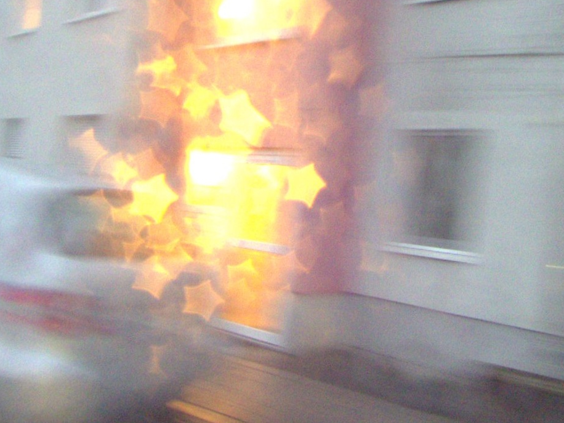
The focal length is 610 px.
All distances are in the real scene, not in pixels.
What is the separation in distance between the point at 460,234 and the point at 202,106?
12.1 feet

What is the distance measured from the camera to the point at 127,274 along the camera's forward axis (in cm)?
325

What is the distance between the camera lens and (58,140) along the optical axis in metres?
9.59

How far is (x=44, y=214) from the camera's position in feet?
10.2

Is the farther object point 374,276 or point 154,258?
point 374,276

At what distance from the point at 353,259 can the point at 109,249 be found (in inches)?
172

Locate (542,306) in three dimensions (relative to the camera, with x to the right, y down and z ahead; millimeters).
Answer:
(2501, 882, 5703)

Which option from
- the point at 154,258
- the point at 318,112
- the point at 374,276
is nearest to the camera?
the point at 154,258

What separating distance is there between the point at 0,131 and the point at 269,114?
6.23 meters

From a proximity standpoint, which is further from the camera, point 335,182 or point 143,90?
point 143,90

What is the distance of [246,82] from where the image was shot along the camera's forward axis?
7460mm

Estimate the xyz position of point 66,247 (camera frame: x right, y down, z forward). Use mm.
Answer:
(-1057, 174, 3033)

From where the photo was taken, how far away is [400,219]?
22.8ft

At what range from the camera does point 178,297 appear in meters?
3.54

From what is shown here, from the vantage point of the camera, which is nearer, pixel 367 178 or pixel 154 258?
pixel 154 258

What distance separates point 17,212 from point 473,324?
15.3ft

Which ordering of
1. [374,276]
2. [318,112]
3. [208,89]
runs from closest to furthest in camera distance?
1. [318,112]
2. [374,276]
3. [208,89]

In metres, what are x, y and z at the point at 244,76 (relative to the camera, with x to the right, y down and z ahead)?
(-0.46, -1.59, 7.51)

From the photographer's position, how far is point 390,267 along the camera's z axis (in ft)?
22.8

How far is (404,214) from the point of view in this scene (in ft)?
23.0

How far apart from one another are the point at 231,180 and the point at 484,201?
3.12 m

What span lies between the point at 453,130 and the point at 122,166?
432 cm

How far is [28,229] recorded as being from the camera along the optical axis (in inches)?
119
